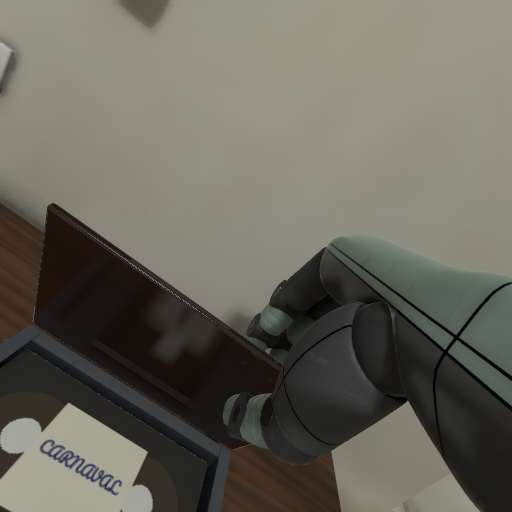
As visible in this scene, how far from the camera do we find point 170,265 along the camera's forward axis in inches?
17.98

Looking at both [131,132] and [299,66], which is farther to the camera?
[131,132]

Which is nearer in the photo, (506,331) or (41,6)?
(506,331)

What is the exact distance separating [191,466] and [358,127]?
0.413 meters

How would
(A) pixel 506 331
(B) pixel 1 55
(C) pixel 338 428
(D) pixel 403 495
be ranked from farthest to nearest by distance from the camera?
1. (D) pixel 403 495
2. (B) pixel 1 55
3. (C) pixel 338 428
4. (A) pixel 506 331

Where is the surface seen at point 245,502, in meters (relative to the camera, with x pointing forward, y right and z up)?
(0.318, -0.012, -0.270)

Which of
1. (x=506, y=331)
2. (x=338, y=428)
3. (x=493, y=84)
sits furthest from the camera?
(x=493, y=84)

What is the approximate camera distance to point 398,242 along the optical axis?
414mm

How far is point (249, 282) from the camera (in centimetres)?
45.4

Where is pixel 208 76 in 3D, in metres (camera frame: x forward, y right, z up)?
(0.368, -0.060, 0.227)

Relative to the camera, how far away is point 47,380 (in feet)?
0.768

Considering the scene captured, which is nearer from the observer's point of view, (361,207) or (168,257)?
(361,207)

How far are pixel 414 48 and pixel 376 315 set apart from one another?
393 mm

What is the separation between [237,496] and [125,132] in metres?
0.468

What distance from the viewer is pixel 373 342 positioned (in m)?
0.083

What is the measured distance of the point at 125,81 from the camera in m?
0.378

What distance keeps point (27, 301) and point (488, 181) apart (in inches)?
23.19

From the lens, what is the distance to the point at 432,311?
72 millimetres

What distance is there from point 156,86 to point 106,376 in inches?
13.71

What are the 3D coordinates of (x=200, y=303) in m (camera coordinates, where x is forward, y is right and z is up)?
(0.474, -0.091, -0.078)

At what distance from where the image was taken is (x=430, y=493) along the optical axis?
5.517 ft

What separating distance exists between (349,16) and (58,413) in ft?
1.599

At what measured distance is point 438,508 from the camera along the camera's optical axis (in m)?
1.604
